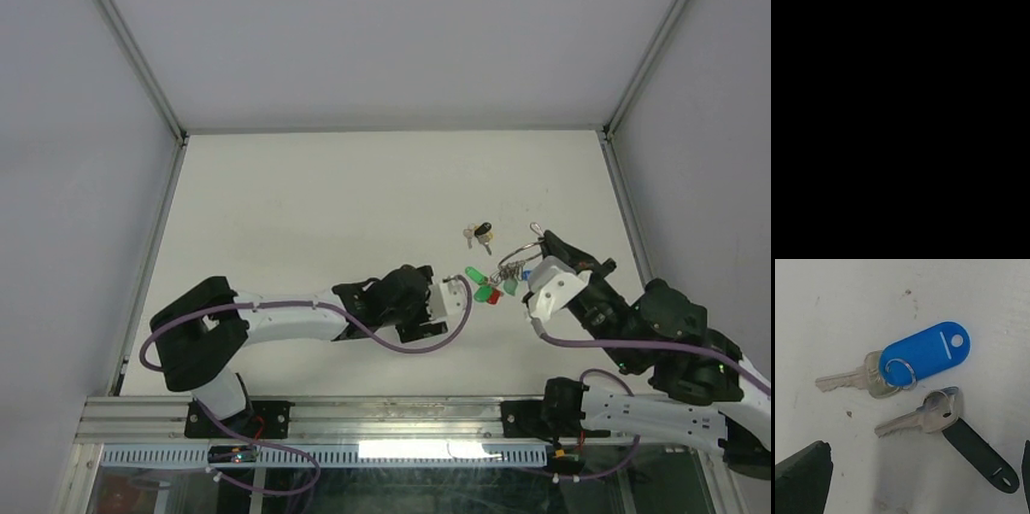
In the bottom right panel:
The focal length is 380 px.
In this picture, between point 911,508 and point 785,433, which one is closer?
point 911,508

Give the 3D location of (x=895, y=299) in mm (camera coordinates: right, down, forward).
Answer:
(-3, -44, 196)

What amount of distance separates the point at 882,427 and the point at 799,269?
3.93 inches

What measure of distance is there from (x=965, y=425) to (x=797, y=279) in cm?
12.5

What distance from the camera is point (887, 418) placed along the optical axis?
0.203 meters

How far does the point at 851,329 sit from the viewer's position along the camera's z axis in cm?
20.8

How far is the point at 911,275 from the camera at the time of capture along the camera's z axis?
192mm

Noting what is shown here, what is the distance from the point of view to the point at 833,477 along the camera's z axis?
219 mm

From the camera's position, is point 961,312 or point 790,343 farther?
point 790,343

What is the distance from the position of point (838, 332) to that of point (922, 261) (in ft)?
0.195

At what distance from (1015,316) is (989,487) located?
83 mm

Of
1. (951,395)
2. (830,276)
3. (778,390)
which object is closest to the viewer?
(951,395)

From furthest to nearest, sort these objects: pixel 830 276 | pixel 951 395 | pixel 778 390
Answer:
pixel 778 390
pixel 830 276
pixel 951 395

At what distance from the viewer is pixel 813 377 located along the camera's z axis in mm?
220

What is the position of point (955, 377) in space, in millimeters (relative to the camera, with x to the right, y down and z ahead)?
(26, -4, 186)

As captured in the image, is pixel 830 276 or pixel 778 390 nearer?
pixel 830 276

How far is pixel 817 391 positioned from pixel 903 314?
0.068 metres

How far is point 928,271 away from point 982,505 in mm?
119

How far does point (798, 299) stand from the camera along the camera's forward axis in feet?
0.723

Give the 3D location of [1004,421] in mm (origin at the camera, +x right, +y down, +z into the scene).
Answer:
(48, 17, 178)

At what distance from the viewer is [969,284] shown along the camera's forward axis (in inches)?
7.10

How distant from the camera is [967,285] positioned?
18.1 cm

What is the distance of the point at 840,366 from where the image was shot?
0.212 metres
